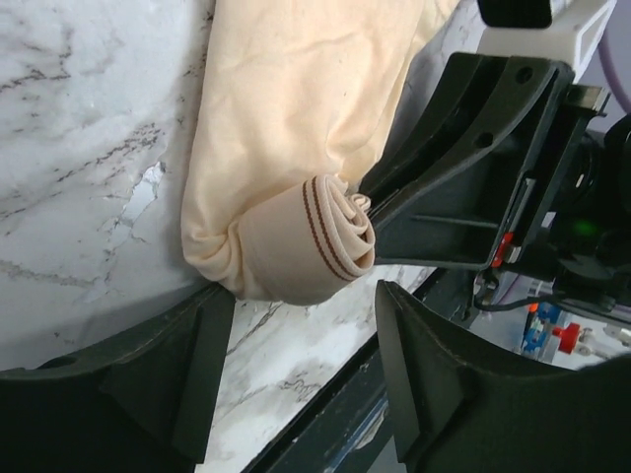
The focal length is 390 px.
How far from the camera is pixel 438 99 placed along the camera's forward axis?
0.659 feet

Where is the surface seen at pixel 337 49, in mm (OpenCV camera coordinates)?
(7, -73, 145)

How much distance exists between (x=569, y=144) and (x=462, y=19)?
12.4 centimetres

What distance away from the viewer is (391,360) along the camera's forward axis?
0.111 meters

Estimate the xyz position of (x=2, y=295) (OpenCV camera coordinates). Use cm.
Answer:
(-8.1, 1.4, 9.7)

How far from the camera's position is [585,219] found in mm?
264

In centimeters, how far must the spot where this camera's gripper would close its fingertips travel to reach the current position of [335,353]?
10.5

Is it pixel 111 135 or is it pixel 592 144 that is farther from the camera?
pixel 592 144

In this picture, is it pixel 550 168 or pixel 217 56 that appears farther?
pixel 550 168

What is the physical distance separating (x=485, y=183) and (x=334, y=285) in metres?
0.107

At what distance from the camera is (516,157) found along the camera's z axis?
0.180m

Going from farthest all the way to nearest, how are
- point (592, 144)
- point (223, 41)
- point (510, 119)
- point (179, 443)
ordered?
point (592, 144)
point (510, 119)
point (223, 41)
point (179, 443)

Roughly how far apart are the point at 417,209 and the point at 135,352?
137mm

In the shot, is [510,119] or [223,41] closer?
[223,41]

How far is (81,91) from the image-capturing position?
0.323 ft

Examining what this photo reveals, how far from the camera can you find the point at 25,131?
0.301 feet

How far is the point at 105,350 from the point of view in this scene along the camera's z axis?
0.265ft

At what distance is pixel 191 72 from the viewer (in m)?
0.120

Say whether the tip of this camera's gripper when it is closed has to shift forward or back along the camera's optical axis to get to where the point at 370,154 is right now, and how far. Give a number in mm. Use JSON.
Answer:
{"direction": "forward", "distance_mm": 29}

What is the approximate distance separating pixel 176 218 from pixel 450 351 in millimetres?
95

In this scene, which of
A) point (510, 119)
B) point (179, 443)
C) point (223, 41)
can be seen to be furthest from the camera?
point (510, 119)

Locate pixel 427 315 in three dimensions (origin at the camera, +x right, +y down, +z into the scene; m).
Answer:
(0.029, 0.020, 0.104)

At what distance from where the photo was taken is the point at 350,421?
286 mm

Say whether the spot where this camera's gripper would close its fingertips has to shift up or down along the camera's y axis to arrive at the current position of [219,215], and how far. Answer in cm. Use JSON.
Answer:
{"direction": "up", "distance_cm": 2.8}

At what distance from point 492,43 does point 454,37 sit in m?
0.051

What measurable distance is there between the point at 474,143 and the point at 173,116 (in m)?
0.128

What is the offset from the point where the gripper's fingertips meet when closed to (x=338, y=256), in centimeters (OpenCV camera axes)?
(1.3, -1.4, -2.3)
